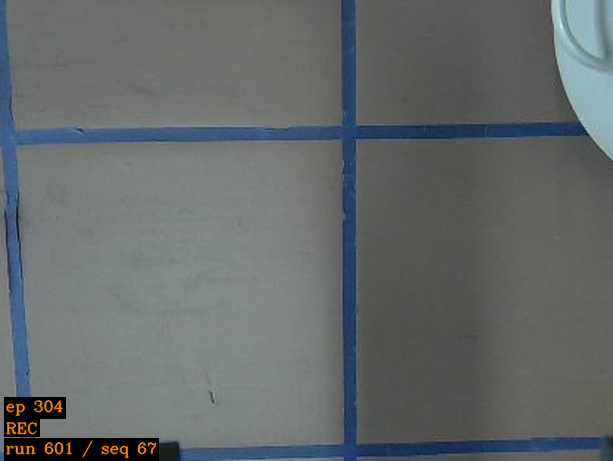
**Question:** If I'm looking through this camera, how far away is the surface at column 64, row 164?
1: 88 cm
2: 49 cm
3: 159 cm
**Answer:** 2

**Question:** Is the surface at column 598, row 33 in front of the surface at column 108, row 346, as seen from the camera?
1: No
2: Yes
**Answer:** 2

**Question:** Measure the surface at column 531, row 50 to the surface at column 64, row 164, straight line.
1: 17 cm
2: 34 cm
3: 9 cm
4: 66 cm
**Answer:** 2

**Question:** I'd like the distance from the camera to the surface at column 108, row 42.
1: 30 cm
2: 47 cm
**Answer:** 2

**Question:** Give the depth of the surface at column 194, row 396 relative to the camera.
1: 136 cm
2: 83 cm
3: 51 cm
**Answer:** 3

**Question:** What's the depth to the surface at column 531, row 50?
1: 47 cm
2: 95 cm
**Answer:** 1

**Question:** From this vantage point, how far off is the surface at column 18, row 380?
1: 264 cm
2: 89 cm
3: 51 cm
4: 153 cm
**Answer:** 3

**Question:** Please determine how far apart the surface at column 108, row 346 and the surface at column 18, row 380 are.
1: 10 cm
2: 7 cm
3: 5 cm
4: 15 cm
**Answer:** 2

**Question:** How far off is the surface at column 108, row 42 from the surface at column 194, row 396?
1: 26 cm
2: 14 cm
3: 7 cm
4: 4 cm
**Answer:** 1

